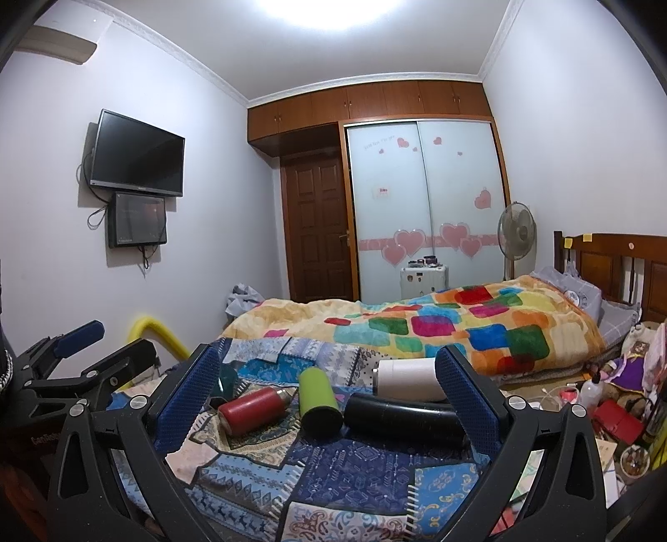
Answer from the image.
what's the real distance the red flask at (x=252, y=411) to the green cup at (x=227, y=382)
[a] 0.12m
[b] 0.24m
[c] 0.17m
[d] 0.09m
[a] 0.12m
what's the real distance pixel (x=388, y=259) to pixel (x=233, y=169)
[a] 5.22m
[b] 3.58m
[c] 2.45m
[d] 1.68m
[d] 1.68m
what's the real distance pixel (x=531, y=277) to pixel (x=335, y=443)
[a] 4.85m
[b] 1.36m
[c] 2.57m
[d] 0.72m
[b] 1.36m
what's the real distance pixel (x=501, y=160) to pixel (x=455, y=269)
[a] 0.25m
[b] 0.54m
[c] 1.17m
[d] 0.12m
[c] 1.17m
